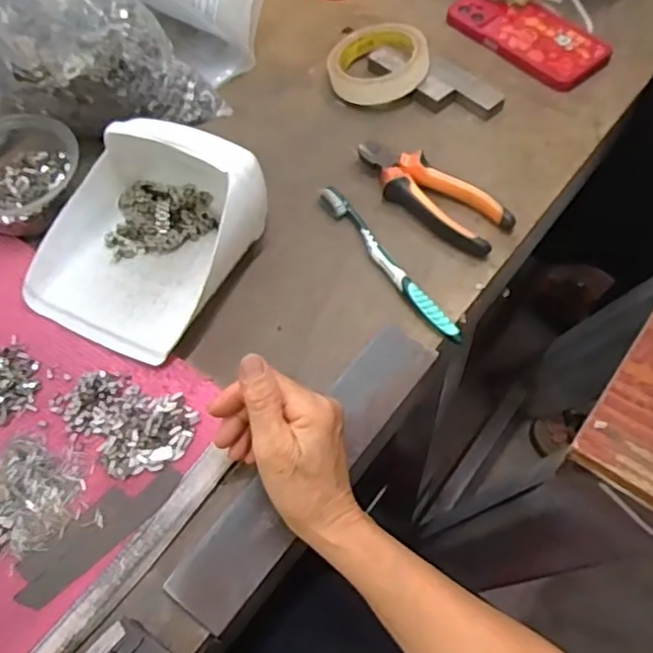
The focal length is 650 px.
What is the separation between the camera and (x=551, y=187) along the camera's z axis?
572 mm

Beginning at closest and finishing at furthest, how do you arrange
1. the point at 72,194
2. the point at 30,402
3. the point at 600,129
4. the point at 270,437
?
the point at 270,437 < the point at 30,402 < the point at 72,194 < the point at 600,129

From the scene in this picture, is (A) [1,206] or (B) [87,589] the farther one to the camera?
(A) [1,206]

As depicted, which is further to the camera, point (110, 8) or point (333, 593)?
point (110, 8)

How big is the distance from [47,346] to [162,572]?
0.652 ft

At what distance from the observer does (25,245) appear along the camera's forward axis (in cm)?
56.6

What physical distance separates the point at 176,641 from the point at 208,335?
0.22 m

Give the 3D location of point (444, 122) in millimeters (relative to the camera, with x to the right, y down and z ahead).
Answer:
(113, -196, 621)

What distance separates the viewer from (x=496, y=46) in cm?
65.8

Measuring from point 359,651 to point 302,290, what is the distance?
0.28m

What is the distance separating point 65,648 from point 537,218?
47.9 centimetres

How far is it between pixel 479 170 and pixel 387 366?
0.715 feet

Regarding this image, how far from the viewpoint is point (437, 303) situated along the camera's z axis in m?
0.52

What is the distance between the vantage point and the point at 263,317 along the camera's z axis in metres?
0.52

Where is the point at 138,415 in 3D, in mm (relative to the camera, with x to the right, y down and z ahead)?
(-137, 64, 470)

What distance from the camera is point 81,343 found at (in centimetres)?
50.5

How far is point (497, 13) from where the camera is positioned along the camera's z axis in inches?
26.83

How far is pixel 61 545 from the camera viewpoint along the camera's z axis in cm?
43.0

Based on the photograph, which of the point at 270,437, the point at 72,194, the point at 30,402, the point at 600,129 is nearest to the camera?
the point at 270,437

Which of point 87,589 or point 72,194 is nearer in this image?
point 87,589

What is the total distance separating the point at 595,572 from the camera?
1.00 m

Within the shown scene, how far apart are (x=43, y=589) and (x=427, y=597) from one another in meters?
0.24

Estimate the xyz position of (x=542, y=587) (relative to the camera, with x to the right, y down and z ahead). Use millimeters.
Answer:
(338, 408, 1012)
